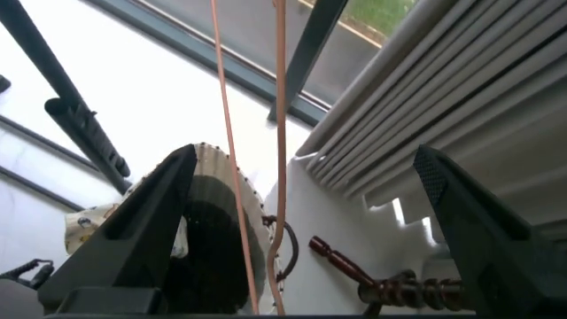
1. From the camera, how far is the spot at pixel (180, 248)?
0.781 metres.
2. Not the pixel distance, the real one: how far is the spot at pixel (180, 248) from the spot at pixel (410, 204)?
0.903 metres.
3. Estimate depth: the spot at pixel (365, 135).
0.868 metres.
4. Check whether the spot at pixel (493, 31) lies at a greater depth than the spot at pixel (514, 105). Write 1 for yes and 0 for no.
0
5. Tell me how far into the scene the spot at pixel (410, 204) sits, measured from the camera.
1.179 metres.
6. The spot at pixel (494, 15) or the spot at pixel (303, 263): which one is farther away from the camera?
The spot at pixel (303, 263).
